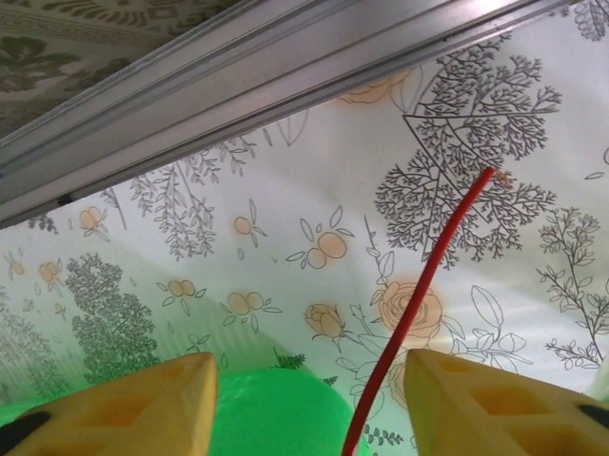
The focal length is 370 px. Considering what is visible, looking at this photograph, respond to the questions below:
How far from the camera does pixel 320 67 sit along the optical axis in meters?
0.140

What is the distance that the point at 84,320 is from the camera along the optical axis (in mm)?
231

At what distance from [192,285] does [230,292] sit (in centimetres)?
2.2

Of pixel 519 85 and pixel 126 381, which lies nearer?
pixel 126 381

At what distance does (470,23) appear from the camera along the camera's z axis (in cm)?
12.2

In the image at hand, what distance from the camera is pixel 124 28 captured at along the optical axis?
0.537 ft

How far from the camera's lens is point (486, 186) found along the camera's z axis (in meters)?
0.132

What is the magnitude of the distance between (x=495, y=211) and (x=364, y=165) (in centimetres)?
5.0

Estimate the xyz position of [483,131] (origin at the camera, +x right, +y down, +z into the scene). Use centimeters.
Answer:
(6.0, -3.3, 12.6)

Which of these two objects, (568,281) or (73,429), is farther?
(568,281)

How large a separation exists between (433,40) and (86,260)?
208mm

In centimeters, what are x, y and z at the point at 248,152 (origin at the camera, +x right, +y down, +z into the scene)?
(-2.5, -3.2, 15.7)

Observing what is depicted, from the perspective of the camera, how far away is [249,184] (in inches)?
6.37

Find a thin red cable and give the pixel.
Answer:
[428, 275]

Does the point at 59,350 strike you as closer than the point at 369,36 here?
No

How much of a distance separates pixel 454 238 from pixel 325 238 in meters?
0.051

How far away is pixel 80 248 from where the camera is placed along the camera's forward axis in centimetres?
20.9

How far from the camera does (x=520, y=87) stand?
119 millimetres
